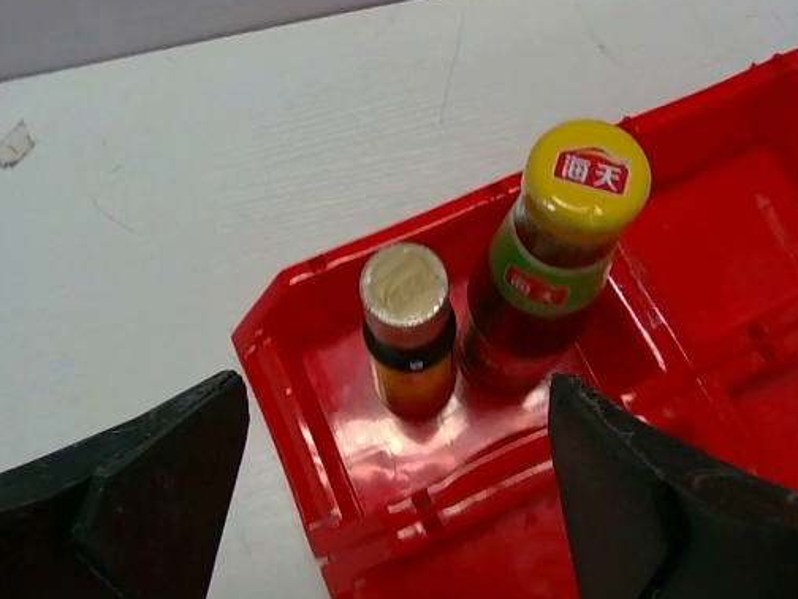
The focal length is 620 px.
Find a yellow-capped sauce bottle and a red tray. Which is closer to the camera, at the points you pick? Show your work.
Yellow-capped sauce bottle: at (540, 278), depth ≈ 19.5 cm
Red tray: at (762, 330), depth ≈ 26.4 cm
Compare the depths: 19.5 < 26.4
Answer: yellow-capped sauce bottle
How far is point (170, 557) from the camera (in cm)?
10.3
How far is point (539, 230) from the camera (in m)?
0.173
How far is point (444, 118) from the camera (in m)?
0.388
